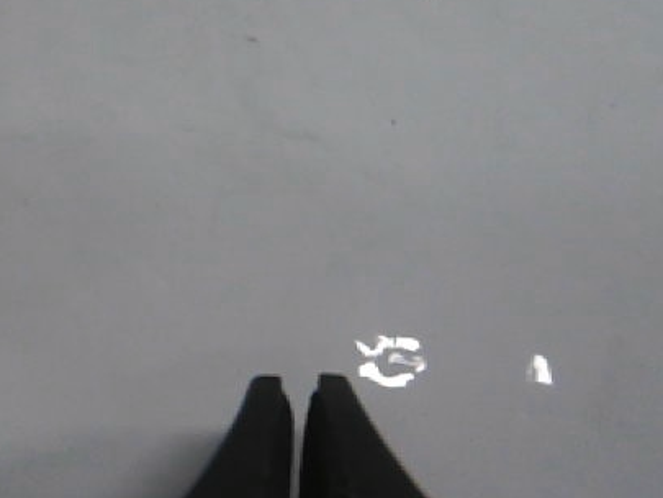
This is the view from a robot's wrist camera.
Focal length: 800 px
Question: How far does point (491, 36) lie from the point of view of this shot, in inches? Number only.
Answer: 5.8

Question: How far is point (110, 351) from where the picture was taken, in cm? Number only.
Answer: 14.5

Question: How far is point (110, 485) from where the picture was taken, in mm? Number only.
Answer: 145

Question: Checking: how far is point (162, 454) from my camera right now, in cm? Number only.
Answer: 14.5

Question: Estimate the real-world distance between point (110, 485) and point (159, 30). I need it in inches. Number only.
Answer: 3.3

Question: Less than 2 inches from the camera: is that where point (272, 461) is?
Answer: No

